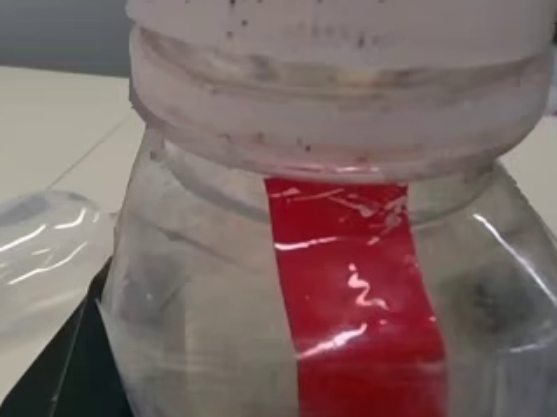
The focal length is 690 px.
- the point at (x=34, y=255) distance from viewpoint: 39.7 cm
- the point at (x=156, y=123) / the point at (x=515, y=89) distance: 3.2 cm
- point-to-point distance the point at (x=89, y=407)–the point at (x=540, y=98): 5.1 cm
- spatial distance the point at (x=341, y=416) to the point at (x=34, y=255): 37.1 cm
